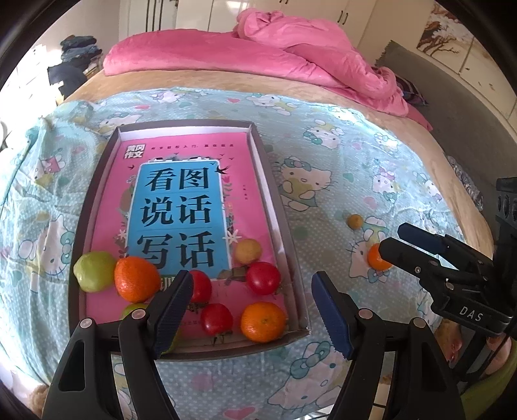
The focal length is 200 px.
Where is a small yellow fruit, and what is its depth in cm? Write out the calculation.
Position in the image: (248, 250)
Edges: (235, 256), (260, 245)
Size in pixels = sqrt((260 - 235)^2 + (256 - 245)^2) = 27 px
True size ≈ 2.7 cm
Distance = focal length * true size / size in pixels = 200 * 2.7 / 27 = 20.0 cm
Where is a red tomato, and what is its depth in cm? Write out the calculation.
Position in the image: (262, 276)
Edges: (246, 278), (280, 278)
Size in pixels = 280 - 246 = 34 px
True size ≈ 3.2 cm
Distance = focal length * true size / size in pixels = 200 * 3.2 / 34 = 18.8 cm
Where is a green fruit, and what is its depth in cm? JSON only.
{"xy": [94, 270], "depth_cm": 12.9}
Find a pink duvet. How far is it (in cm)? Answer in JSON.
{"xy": [270, 56], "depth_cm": 53.1}
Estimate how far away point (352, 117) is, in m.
0.476
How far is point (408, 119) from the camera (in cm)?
86.8
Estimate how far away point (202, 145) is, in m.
0.279
